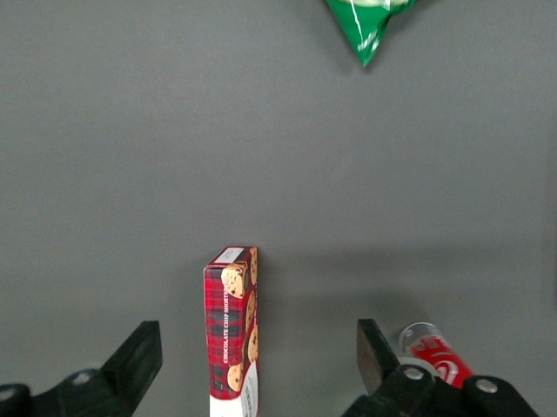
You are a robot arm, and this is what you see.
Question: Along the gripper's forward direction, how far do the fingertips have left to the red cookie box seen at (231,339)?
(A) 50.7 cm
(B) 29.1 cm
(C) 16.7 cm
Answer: (C)

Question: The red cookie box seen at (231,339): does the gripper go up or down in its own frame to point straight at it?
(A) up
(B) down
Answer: (B)

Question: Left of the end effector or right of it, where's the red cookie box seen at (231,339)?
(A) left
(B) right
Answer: (A)

